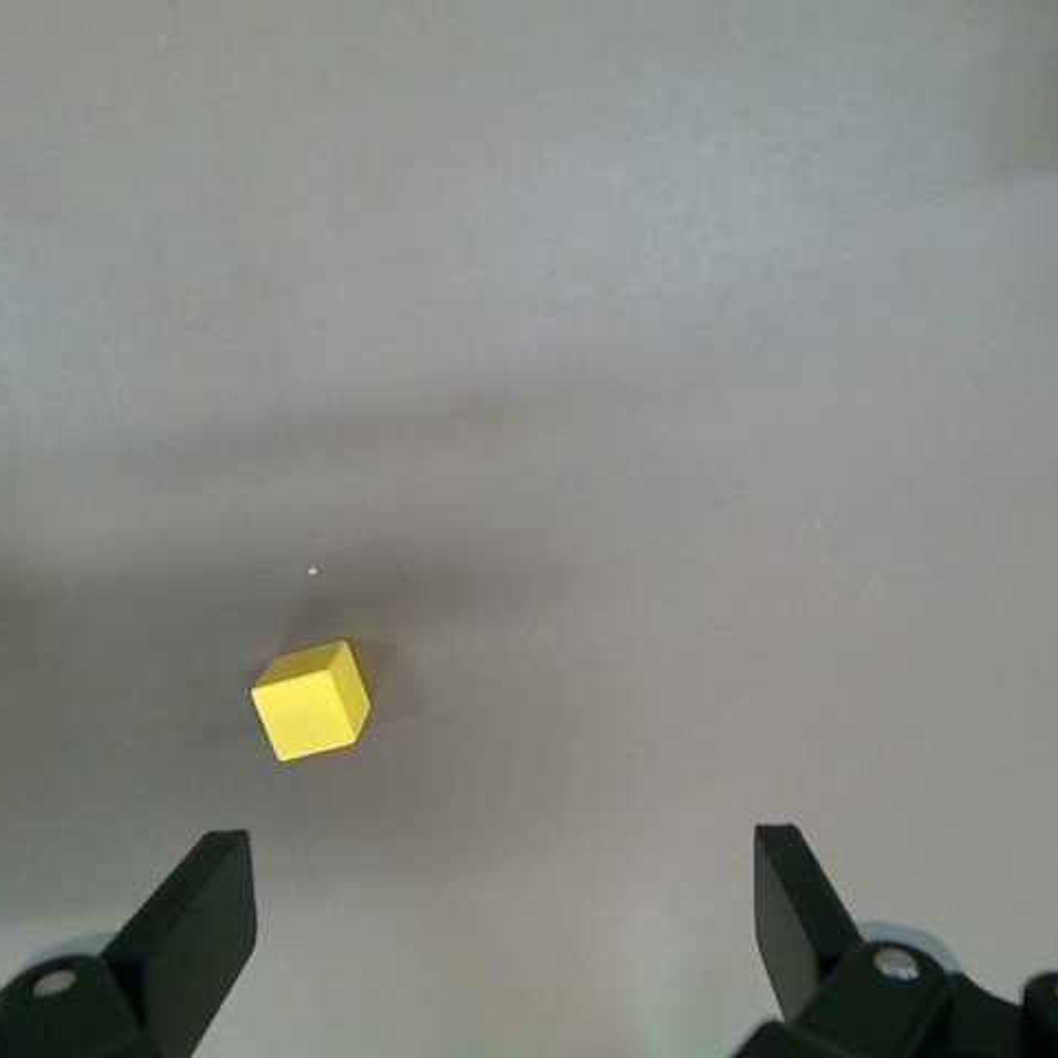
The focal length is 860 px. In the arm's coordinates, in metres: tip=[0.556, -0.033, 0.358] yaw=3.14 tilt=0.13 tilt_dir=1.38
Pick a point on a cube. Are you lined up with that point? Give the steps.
Cube: pixel (309, 697)
Spot straight below the gripper: (551, 487)
Offset right in the image ≈ -0.139 m
Offset up in the image ≈ -0.111 m
Image right, in the arm's axes = (cos(yaw), sin(yaw)) = (cos(3.14), sin(3.14)) = (-1.000, 0.002)
Image up, in the arm's axes = (-sin(yaw), cos(yaw)) = (-0.002, -1.000)
Move = offset right * image right + offset up * image up = -0.139 * (-1.000, 0.002) + (-0.111) * (-0.002, -1.000) = (0.139, 0.111) m
Goal = tip + move = (0.556, -0.033) + (0.139, 0.111) = (0.695, 0.078) m
Distance to move = sqrt(0.139^2 + 0.111^2) = 0.178 m
Lined up (within 0.02 m)? 0.178 >= 0.02, so no
